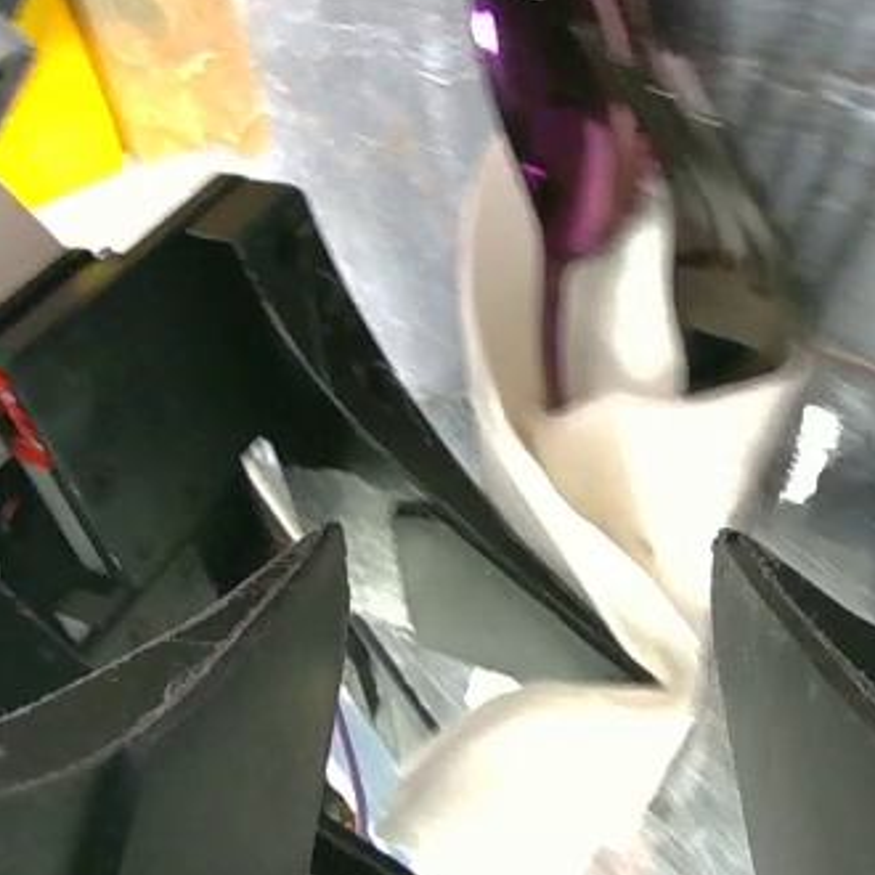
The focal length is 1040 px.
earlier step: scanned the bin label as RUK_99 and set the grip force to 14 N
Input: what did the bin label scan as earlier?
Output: the bin label scanned as RUK_99.
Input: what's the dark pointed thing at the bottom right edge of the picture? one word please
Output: gripper
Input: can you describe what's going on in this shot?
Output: two dark gripper fingers reach in from the bottom over a shiny, silvery metal surface. between and beyond them is a cream-colored, strip-like item that curves and folds, with a glossy purple object at the top. on the left there's a black plastic bin-like thing with a few items in it, and some yellow and orange things sit in the top left corner.
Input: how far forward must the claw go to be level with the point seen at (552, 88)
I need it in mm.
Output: 36 mm
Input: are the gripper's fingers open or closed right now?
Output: they're open, with a wide gap between them.
